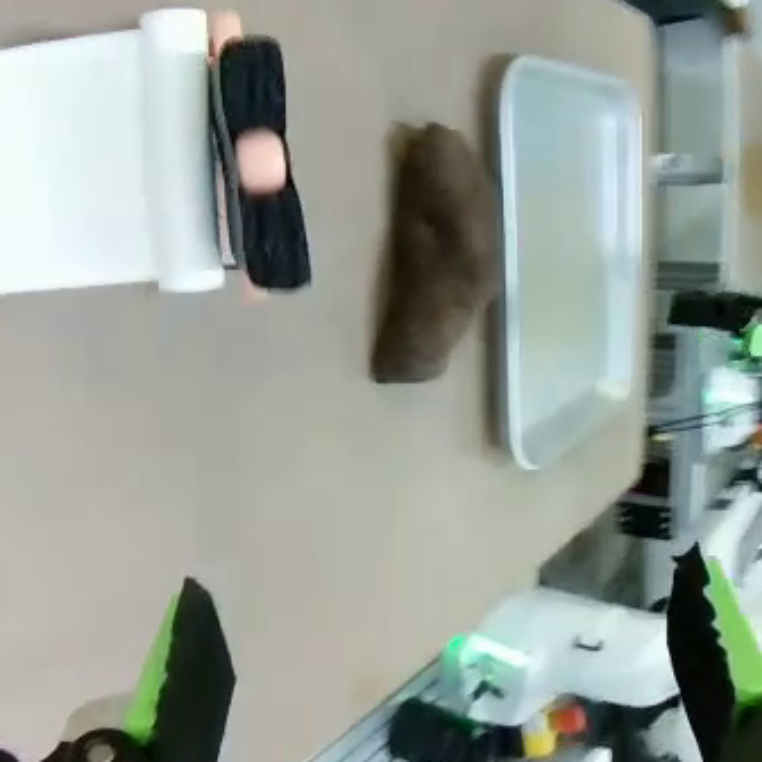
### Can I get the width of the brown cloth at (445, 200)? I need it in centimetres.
Approximately 7.5 centimetres.

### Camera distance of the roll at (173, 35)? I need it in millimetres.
Approximately 276 millimetres.

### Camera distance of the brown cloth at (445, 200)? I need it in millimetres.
Approximately 549 millimetres.

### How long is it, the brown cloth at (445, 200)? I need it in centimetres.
Approximately 17.4 centimetres.

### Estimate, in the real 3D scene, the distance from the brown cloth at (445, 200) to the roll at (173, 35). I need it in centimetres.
Approximately 29.3 centimetres.

